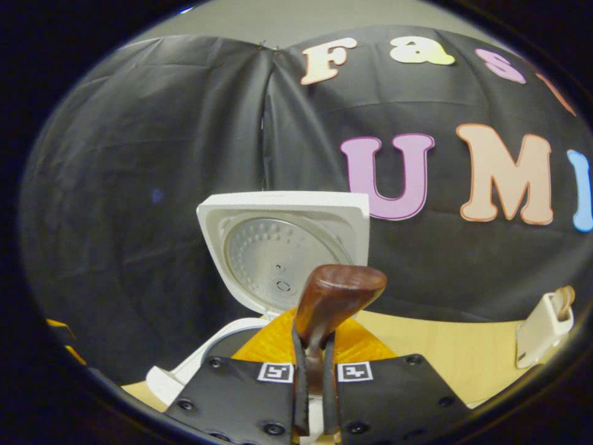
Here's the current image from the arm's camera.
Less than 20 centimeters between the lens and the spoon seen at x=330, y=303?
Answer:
yes
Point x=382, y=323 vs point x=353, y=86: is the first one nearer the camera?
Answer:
yes
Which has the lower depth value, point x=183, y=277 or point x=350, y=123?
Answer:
point x=350, y=123
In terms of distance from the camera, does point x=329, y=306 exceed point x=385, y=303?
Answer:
no
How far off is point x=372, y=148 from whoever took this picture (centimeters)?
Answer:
55.0 centimeters
